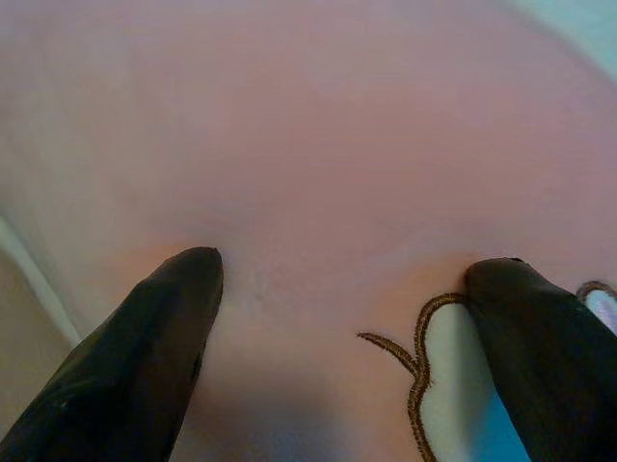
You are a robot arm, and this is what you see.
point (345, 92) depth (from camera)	0.12 metres
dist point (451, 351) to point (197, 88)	0.10 metres
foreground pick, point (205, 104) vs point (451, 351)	point (451, 351)
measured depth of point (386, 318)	0.10 metres
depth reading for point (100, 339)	0.06 metres
